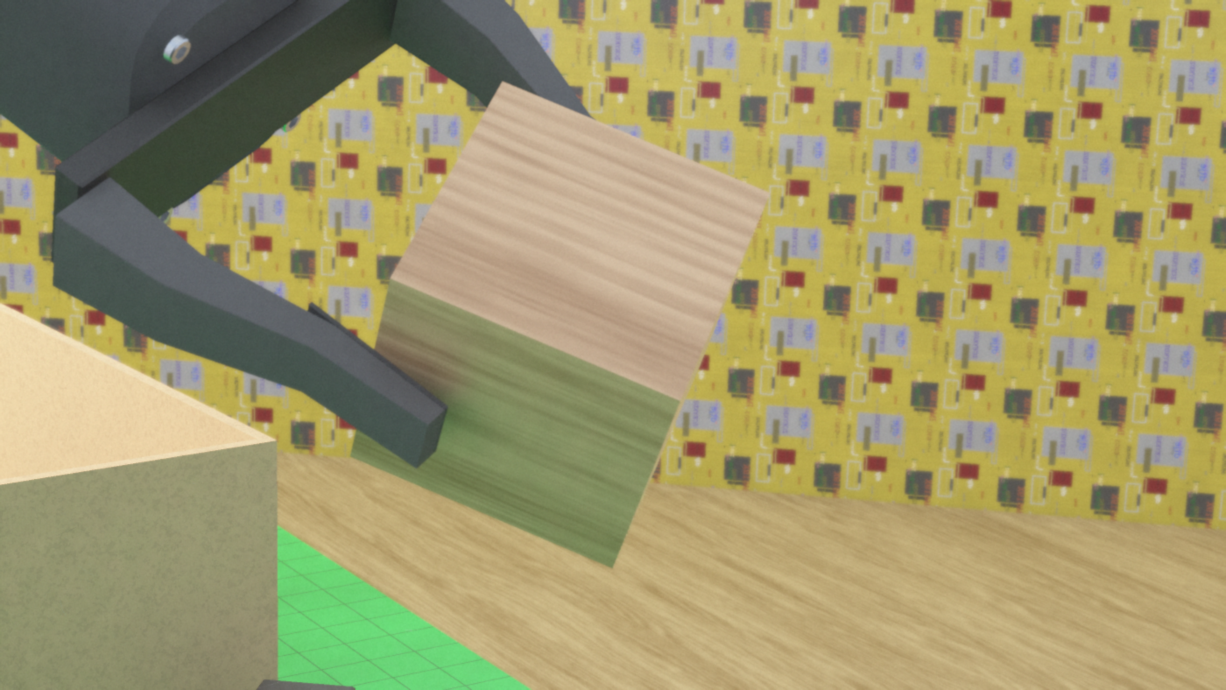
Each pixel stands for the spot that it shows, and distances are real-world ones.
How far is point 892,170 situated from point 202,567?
3.394m

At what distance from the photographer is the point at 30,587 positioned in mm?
829

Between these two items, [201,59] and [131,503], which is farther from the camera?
[131,503]

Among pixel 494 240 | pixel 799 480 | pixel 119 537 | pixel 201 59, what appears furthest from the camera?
pixel 799 480

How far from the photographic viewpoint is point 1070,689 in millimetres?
3446

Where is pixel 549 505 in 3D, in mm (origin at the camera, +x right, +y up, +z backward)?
(-10, -26, -383)

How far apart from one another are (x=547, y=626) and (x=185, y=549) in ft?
9.171

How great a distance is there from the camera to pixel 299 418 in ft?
14.729

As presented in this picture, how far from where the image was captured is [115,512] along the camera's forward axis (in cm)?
84.3

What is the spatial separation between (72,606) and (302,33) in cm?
48.6

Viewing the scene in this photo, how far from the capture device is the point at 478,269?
0.360m

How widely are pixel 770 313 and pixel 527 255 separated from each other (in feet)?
12.875

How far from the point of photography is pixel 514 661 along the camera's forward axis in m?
3.487

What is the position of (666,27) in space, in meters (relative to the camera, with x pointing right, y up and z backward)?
(0.097, 0.572, -4.189)

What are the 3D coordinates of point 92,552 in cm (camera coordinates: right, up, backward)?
(-18.8, -7.5, -84.1)

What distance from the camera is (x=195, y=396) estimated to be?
14.821ft

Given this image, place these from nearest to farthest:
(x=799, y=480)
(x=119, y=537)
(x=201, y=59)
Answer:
1. (x=201, y=59)
2. (x=119, y=537)
3. (x=799, y=480)

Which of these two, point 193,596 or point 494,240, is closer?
point 494,240

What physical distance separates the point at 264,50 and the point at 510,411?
7.9 centimetres

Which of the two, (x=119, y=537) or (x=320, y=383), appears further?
(x=119, y=537)

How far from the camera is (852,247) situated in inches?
166.18

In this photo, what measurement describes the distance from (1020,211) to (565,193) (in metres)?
3.856

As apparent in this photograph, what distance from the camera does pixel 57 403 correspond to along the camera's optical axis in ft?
3.378
